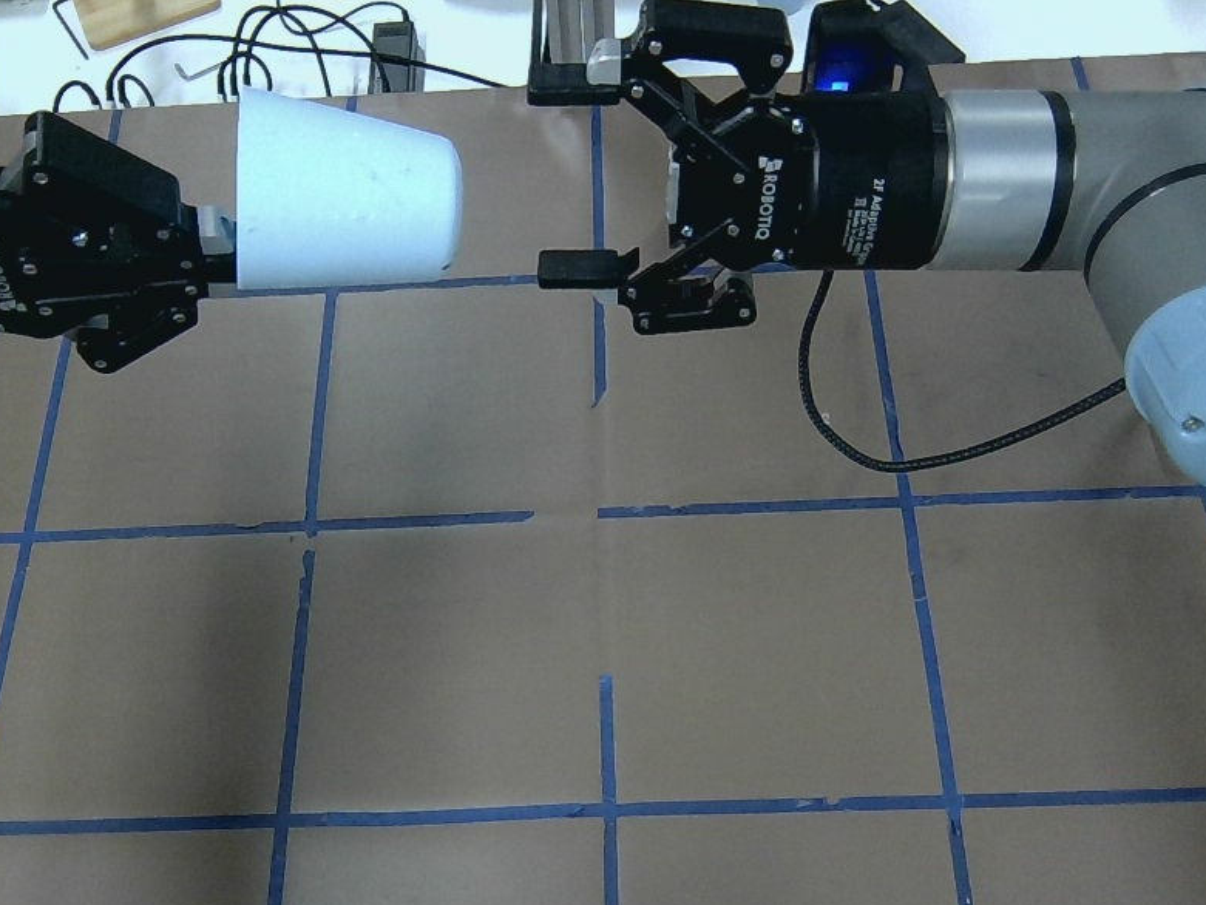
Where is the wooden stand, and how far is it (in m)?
(110, 10), 1.260 m
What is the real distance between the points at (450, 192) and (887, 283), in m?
0.63
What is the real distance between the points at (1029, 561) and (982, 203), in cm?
47.4
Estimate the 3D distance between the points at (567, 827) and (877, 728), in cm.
24.0
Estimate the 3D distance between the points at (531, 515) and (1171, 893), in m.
0.54
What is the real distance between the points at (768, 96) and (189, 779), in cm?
63.5
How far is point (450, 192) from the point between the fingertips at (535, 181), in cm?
6.6
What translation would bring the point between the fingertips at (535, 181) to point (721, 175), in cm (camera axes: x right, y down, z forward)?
7.9, 0.6, -2.7
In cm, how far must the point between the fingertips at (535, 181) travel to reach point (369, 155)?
8.8
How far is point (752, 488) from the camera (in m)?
0.89
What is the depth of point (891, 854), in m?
0.77
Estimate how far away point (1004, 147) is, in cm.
43.6
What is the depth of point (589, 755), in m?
0.80
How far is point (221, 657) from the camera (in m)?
0.85
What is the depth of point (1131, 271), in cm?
40.7
